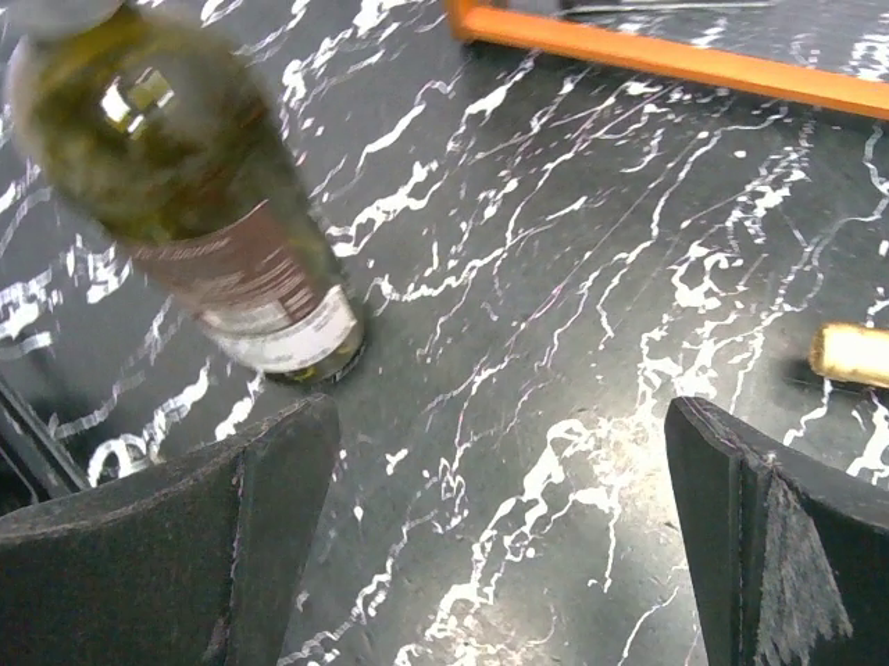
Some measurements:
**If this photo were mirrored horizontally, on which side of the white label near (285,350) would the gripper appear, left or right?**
Left

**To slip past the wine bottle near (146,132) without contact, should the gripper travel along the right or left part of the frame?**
Right

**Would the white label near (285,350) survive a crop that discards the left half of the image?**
No

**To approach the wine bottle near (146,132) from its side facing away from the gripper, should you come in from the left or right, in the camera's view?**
Left

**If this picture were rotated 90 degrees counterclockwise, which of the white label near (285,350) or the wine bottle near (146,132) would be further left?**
The wine bottle

